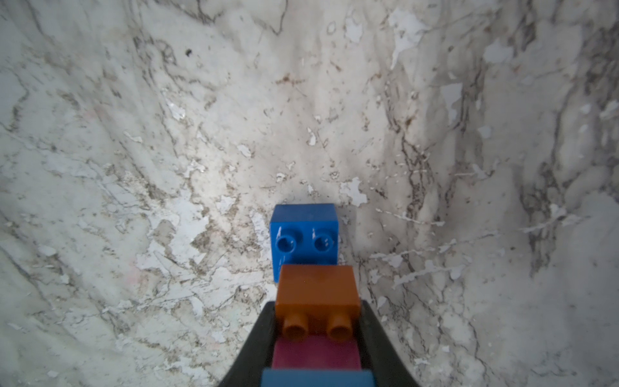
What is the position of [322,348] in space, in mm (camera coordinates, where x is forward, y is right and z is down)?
(73, 4, 49)

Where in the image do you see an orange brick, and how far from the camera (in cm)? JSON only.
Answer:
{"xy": [316, 288], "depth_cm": 8.1}

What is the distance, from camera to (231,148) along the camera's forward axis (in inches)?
4.10

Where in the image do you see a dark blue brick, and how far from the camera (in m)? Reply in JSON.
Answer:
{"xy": [305, 235], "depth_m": 0.097}

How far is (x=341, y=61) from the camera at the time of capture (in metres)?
0.093

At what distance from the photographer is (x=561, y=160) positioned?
0.109m

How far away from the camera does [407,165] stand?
0.109m

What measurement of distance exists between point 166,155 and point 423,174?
12.7 cm

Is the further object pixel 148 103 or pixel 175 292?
pixel 175 292

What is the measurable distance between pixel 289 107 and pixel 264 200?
4.5 centimetres

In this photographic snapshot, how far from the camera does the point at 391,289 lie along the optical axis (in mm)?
134

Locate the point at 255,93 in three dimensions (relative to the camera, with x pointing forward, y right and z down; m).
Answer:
(0.097, -0.025, -0.041)

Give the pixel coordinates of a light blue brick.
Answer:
(316,378)

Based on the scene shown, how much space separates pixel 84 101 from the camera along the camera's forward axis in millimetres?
96

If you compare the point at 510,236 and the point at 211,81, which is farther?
the point at 510,236

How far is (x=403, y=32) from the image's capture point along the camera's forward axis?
9.0cm

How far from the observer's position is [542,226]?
0.122m

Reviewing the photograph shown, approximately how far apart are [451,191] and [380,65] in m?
0.069

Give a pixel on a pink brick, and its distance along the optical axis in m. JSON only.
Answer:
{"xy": [315, 351], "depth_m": 0.072}

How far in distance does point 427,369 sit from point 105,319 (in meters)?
0.222

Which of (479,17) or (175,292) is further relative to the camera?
(175,292)
